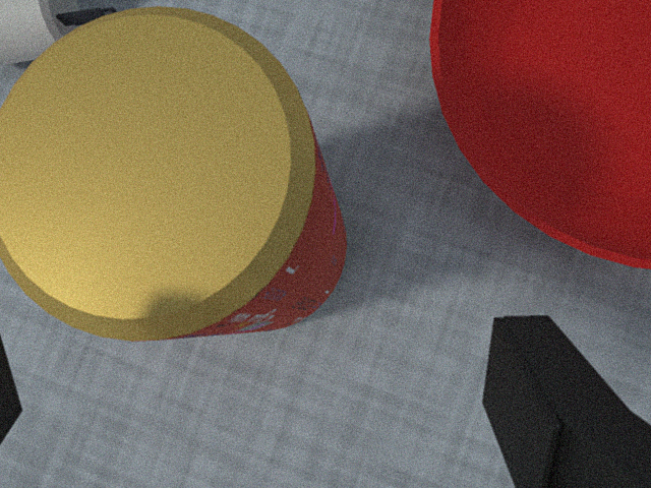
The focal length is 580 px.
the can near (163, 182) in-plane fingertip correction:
Left: 1.8 centimetres, up: 1.6 centimetres
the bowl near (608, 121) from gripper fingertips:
18.9 centimetres
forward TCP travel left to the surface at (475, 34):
16.0 centimetres
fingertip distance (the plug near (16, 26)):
19.8 centimetres
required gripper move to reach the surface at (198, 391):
Left: 3.5 centimetres, down: 9.5 centimetres, forward: 10.9 centimetres
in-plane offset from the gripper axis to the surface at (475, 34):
Right: 7.0 centimetres, up: 3.0 centimetres
